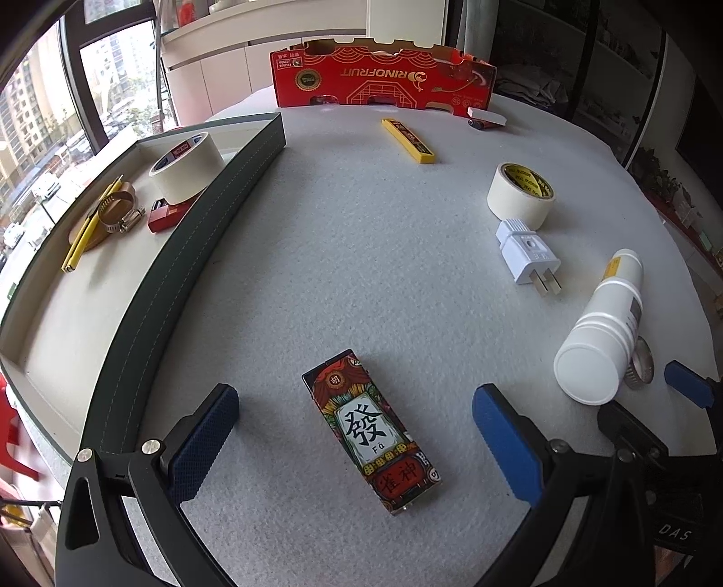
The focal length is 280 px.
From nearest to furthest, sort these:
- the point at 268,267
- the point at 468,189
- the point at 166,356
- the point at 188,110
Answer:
the point at 166,356 < the point at 268,267 < the point at 468,189 < the point at 188,110

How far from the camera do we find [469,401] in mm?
110

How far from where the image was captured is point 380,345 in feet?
0.41

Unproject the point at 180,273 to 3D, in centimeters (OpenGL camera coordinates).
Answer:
(-9.3, 1.8, -12.7)

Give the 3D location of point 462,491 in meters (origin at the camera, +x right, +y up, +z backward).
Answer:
(0.044, -0.075, -0.089)

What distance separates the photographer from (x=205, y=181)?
15.2cm

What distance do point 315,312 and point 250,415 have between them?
0.06m

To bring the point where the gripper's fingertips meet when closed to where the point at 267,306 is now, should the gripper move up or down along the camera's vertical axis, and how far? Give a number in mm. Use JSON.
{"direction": "up", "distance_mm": 36}

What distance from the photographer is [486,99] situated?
0.852 feet

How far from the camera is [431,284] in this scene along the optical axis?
0.465 ft

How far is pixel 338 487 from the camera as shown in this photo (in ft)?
0.30

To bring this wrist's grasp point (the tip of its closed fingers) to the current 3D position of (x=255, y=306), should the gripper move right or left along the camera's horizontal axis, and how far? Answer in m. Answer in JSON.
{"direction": "left", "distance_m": 0.050}

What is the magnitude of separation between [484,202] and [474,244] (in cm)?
5.1

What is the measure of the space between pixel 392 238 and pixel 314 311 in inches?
2.57

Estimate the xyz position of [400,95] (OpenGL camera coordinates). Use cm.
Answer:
(5.9, 27.6, -28.0)

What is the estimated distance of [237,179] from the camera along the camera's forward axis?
0.16 m

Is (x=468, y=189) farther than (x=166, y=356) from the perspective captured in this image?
Yes

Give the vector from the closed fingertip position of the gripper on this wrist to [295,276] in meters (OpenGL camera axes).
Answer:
(-0.031, 0.052, -0.014)

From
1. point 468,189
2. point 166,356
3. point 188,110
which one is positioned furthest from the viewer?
point 188,110

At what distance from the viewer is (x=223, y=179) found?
146 mm

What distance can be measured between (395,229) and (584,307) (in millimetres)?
136

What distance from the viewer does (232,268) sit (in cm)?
14.8

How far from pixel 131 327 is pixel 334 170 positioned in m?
0.18

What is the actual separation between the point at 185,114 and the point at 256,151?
1646 millimetres

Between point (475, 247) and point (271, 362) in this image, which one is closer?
point (271, 362)

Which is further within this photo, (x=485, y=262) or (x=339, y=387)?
(x=485, y=262)

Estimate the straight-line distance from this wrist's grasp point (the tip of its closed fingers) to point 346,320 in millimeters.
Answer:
29
